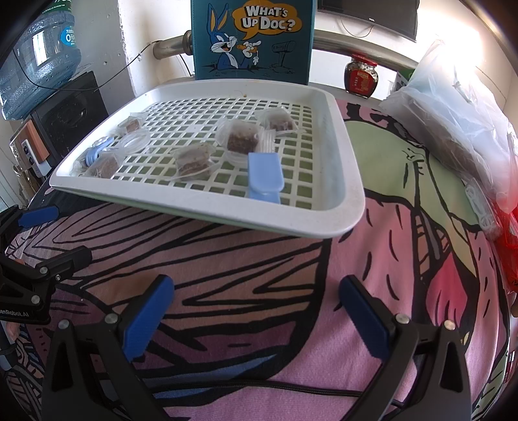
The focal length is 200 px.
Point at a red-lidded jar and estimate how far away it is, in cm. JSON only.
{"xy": [362, 78], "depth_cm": 31.3}
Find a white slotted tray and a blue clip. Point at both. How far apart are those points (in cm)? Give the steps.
White slotted tray: at (322, 198), depth ≈ 13.7 cm
Blue clip: at (265, 168), depth ≈ 11.7 cm
Difference across the image ≈ 4.5 cm
Depth difference = 13.7 - 11.7 = 2.0 cm
Distance = √(difference across the image² + depth difference²) = √(4.5² + 2.0²) = 4.9 cm
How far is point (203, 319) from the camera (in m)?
0.100
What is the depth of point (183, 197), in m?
0.103
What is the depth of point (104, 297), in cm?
10.1
